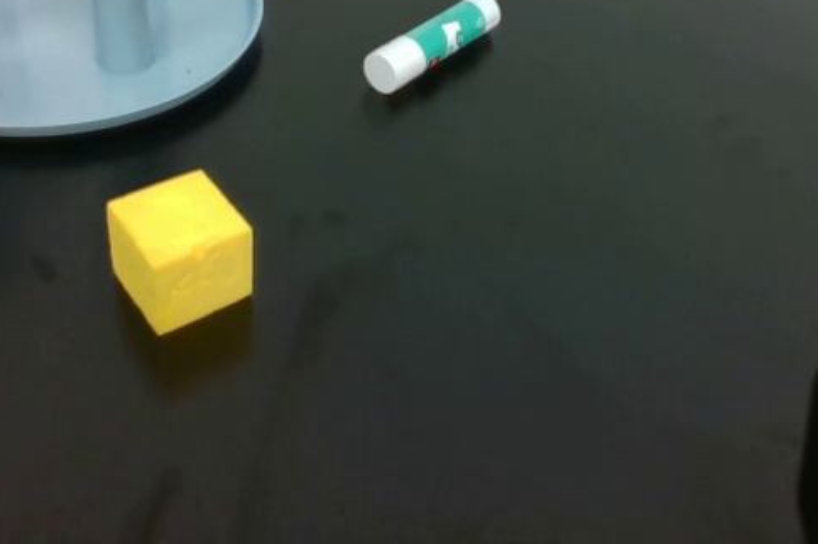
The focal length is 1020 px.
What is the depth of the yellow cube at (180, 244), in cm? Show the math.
Physical size ≈ 4.8 cm
Edges: (154, 185), (211, 315)
Size in pixels = √((211 − 154)² + (315 − 185)²) = 142 px
Distance from the camera = focal length × physical size / size in pixels = 1020 × 4.8 / 142 = 34.5 cm
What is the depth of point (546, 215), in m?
0.42
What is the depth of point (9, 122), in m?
0.40
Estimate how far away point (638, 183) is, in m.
0.44
